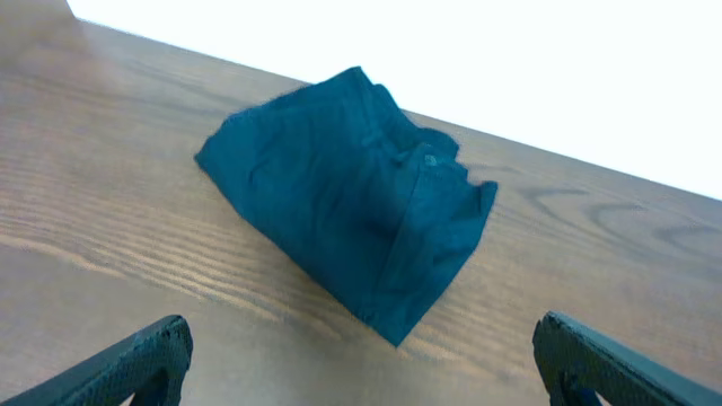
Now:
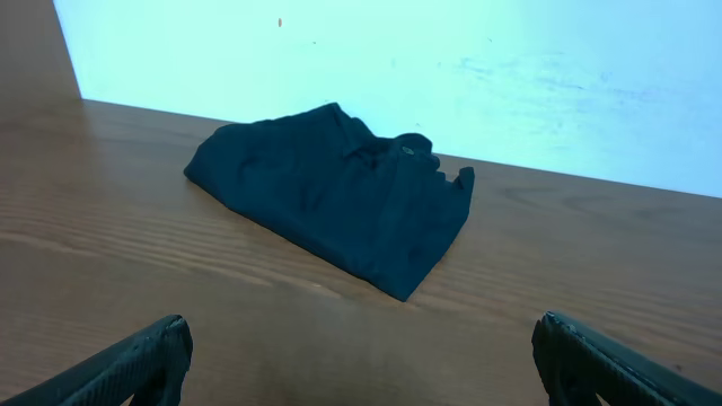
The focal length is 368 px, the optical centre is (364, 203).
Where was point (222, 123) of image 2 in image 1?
[234, 68]
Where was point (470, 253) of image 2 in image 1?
[472, 285]
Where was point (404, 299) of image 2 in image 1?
[397, 343]
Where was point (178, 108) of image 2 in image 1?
[184, 43]
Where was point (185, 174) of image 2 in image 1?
[196, 161]
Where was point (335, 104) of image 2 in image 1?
[358, 68]
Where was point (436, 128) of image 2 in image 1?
[471, 103]
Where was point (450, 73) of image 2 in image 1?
[501, 50]
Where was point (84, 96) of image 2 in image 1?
[76, 14]
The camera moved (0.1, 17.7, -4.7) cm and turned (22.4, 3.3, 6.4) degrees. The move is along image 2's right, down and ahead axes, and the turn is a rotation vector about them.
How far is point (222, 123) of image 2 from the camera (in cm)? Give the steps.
Match in image 1: (234, 68)
Lens distortion: small
Corrected for the turn = (234, 68) rotated by (-22.4, -3.3, -6.4) degrees = (211, 232)
Parallax in y = 232 - 123 = 109 px
Pixels from centre = 232 - 203 = 29 px
Depth = (focal length * move down - pixels from centre * move ahead) / parallax = (368 * 17.7 - 29 * (-4.7)) / 109 = (6513.6 - (-136.3)) / 109 = 6649.9 / 109 = 61.0 cm
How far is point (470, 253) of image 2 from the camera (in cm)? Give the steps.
Match in image 1: (472, 285)
Lens distortion: small
Corrected for the turn = (472, 285) rotated by (-22.4, -3.3, -6.4) degrees = (485, 442)
Parallax in y = 442 - 253 = 189 px
Pixels from centre = 442 - 203 = 239 px
Depth = (focal length * move down - pixels from centre * move ahead) / parallax = (368 * 17.7 - 239 * (-4.7)) / 189 = (6513.6 - (-1123.3)) / 189 = 7636.9 / 189 = 40.4 cm
